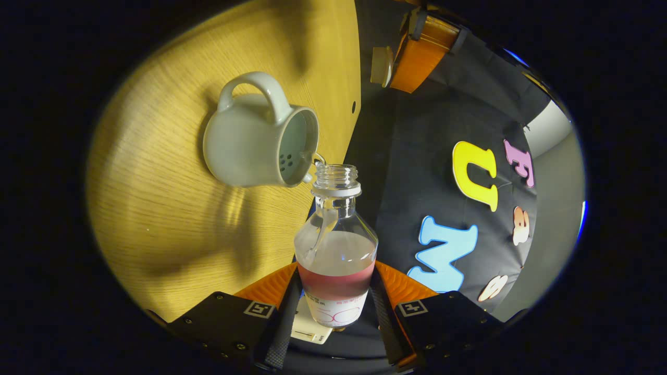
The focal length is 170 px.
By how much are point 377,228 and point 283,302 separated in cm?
47.2

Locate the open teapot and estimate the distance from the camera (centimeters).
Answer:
(258,138), 5.9 centimeters

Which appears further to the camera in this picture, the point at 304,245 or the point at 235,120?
the point at 304,245

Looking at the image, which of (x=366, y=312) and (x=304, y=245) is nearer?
(x=304, y=245)

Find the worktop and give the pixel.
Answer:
[172, 208]

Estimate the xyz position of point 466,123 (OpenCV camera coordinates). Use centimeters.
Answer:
(65.9, -39.1, 56.9)

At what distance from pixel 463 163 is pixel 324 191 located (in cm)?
71.8

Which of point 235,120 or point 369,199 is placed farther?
point 369,199

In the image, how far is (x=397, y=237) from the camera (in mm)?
496

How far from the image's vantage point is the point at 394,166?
1.879ft

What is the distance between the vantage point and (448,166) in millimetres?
549

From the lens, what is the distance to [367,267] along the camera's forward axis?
0.337 ft

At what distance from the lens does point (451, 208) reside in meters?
0.50

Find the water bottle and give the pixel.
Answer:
(336, 249)

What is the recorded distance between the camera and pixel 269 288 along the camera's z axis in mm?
88

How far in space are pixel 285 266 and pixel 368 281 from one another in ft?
0.23

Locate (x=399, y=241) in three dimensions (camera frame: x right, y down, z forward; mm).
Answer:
(211, 179, 490)

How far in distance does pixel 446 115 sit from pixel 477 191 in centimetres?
42.4

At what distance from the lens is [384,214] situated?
525 mm

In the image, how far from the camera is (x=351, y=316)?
0.12 m
